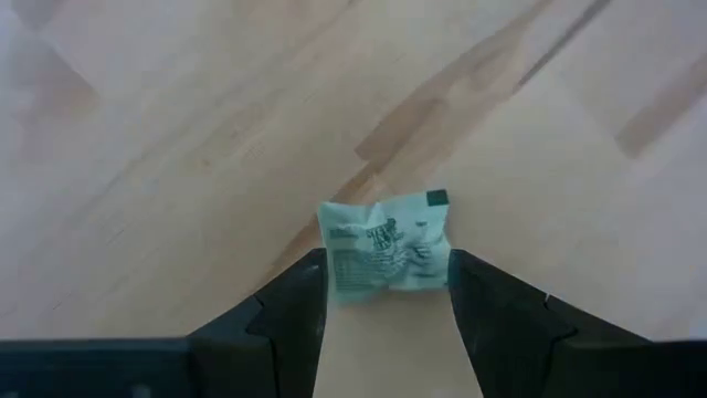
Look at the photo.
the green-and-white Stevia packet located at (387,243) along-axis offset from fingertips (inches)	0.6
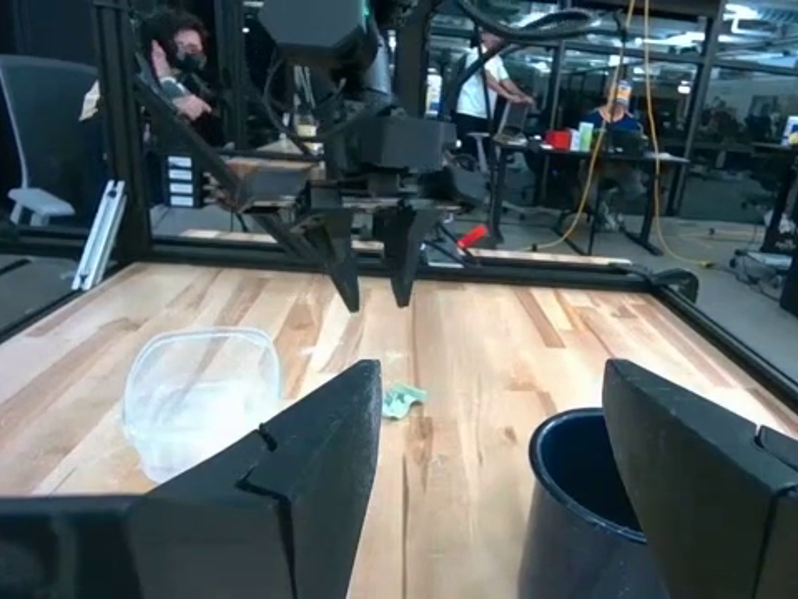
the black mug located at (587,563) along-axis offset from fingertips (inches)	2.3
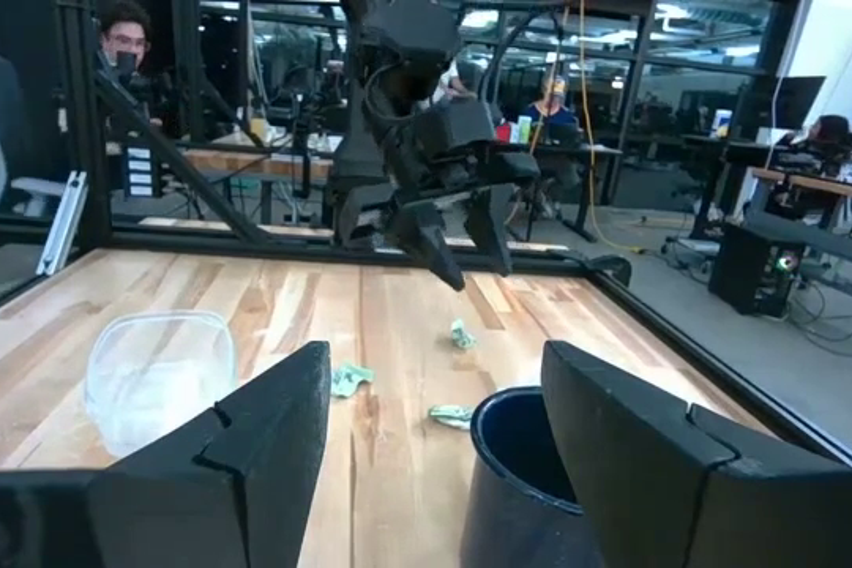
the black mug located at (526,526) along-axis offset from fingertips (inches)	1.8
